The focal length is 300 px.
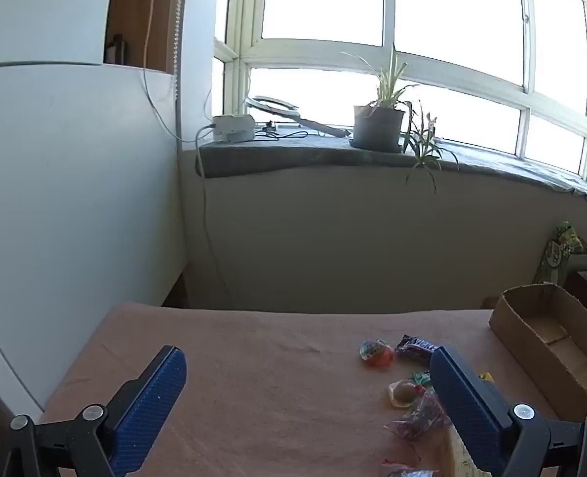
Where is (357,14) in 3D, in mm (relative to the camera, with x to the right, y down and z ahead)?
(295, -1117, 1175)

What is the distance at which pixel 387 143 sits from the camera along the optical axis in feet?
2.360

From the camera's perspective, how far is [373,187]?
738mm

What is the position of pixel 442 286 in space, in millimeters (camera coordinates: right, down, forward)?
(461, 142, 852)

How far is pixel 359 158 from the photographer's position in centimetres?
70.9

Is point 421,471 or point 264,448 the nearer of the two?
point 421,471

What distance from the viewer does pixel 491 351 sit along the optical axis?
34.4 cm

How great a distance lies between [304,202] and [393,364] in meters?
0.491

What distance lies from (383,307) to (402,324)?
0.489 m

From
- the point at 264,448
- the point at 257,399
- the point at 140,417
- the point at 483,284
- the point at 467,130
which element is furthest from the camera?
the point at 467,130

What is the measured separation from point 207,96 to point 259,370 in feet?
2.692

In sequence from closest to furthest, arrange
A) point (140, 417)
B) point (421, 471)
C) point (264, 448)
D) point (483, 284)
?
point (140, 417) → point (421, 471) → point (264, 448) → point (483, 284)

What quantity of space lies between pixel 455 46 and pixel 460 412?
176.8 centimetres

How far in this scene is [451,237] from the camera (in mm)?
787

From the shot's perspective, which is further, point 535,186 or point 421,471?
point 535,186

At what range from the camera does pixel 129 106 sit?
1.505 feet

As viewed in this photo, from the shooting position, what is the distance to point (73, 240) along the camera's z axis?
0.346 m

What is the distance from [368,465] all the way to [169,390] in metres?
0.235

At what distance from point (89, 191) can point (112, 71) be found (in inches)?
8.08

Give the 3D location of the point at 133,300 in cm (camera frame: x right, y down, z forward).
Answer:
(-31.3, 11.4, 52.2)

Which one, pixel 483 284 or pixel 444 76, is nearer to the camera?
pixel 483 284

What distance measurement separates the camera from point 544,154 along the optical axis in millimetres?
1358

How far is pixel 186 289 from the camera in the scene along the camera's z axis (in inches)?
34.42
